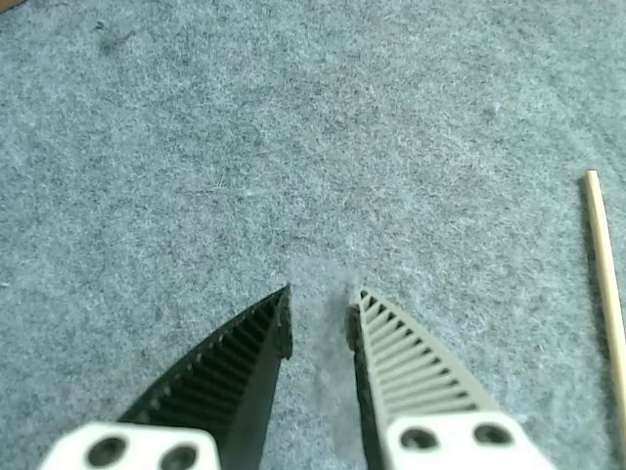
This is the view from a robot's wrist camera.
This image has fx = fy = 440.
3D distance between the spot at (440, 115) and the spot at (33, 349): 7.7 inches
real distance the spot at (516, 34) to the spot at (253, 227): 5.9 inches
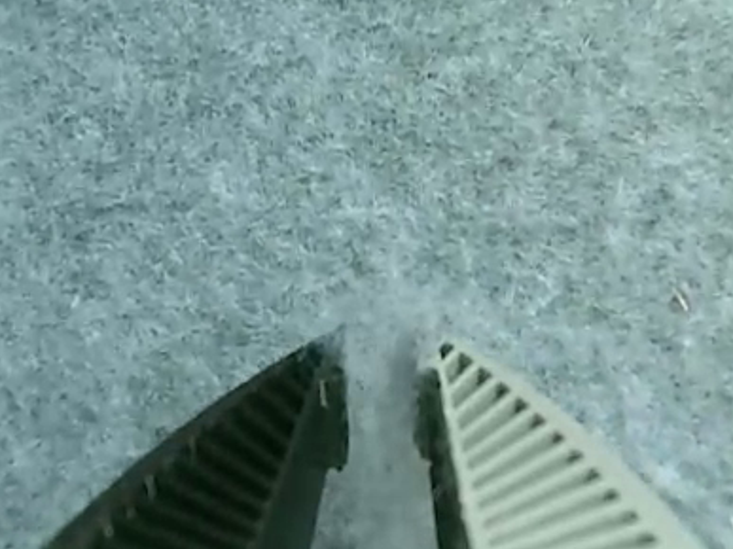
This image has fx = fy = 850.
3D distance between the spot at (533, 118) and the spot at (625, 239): 1.1 inches
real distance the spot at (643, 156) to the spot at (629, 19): 1.0 inches
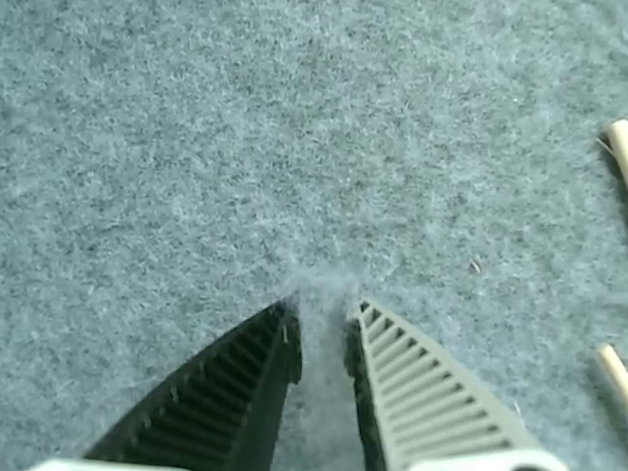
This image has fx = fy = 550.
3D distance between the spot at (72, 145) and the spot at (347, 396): 4.2 inches
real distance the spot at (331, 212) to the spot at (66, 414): 3.7 inches
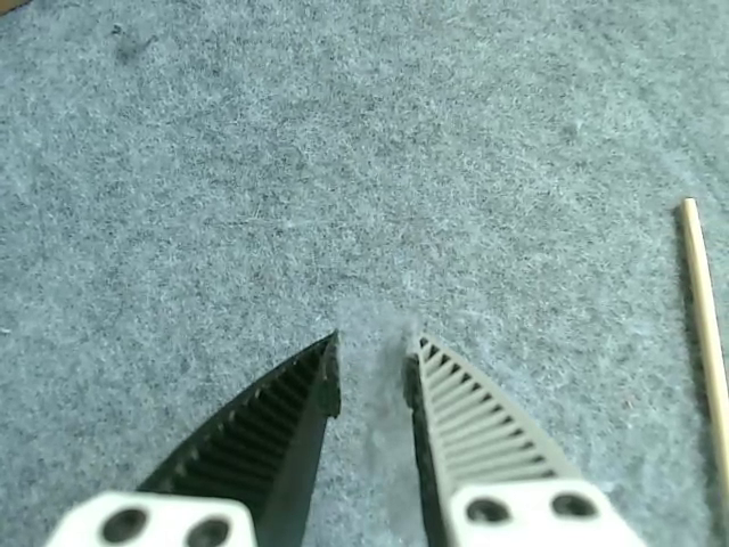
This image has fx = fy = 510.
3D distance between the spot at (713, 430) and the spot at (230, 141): 7.8 inches
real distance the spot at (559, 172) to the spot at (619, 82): 1.8 inches
